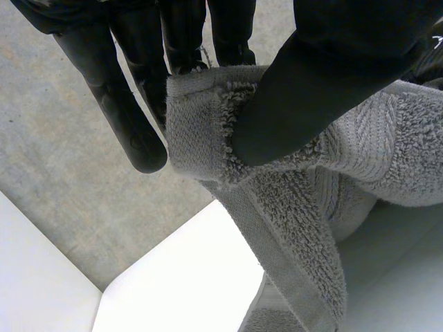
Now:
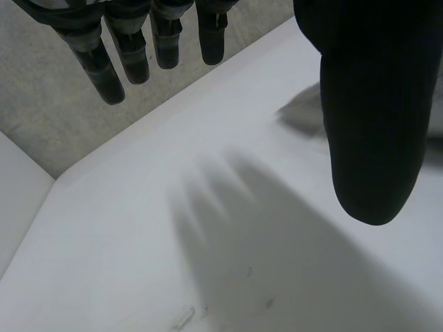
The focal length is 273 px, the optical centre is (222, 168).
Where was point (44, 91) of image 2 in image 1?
[99, 216]
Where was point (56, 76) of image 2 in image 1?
[109, 203]
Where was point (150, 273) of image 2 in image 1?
out of view
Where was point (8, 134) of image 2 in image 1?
[67, 254]
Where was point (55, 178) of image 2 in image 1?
[102, 291]
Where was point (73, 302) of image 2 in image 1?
out of view
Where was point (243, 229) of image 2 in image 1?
out of view
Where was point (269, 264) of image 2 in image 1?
out of view
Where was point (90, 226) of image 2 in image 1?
out of view
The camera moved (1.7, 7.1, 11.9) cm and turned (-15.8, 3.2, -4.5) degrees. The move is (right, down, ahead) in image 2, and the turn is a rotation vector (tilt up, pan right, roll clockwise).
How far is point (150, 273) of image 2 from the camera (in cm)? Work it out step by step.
In image 1: out of view, so can't triangulate
Depth by eye ≈ 20.8 cm
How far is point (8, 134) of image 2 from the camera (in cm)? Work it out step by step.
In image 1: (67, 254)
Lens distortion: small
Without the rotation = (67, 254) rotated by (15.8, -3.2, 4.5) degrees = (50, 165)
Disparity in x = 50 − 8 = 42 px
Pixels from centre = 50 − 222 = -172 px
Depth = (focal length × move right − pixels from centre × move ahead) ÷ disparity = (273 × 1.7 − (-172) × 11.9) ÷ 42 = (464.1 − (-2046.8)) ÷ 42 = 2510.9 ÷ 42 = 59.8 cm
